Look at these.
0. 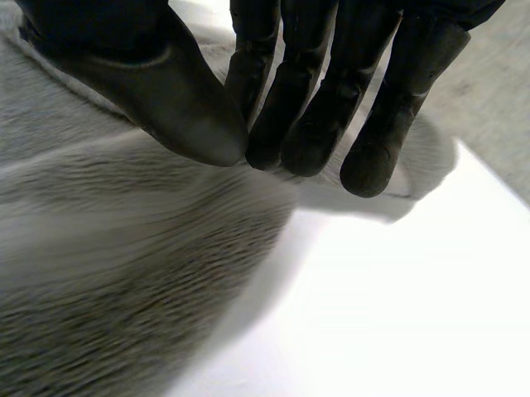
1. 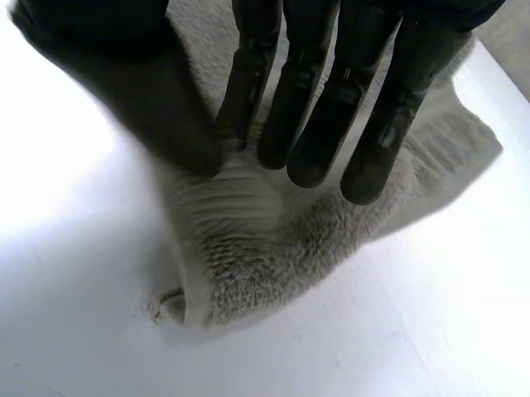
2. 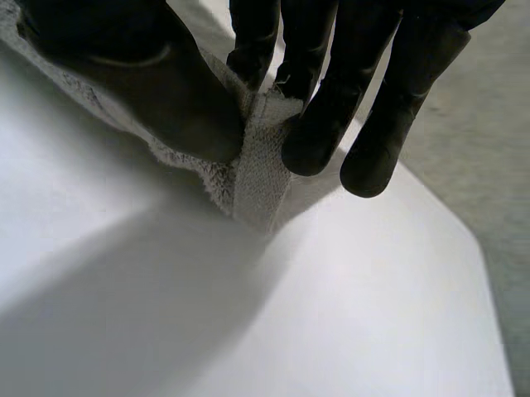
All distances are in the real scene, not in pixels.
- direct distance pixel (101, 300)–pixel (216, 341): 6.3 centimetres
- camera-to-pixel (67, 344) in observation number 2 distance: 13.5 centimetres
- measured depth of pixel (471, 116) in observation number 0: 65.5 centimetres
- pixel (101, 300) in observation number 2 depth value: 15.4 centimetres
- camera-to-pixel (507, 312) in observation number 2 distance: 65.0 centimetres
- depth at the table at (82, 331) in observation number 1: 12.6 centimetres
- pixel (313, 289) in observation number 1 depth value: 16.6 centimetres
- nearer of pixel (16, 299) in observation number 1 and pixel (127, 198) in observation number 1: pixel (16, 299) in observation number 1
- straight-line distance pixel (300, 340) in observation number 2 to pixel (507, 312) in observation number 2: 66.0 centimetres
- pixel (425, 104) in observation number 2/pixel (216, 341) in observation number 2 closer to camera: pixel (216, 341) in observation number 2
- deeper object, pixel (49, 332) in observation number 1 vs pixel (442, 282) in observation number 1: pixel (442, 282) in observation number 1
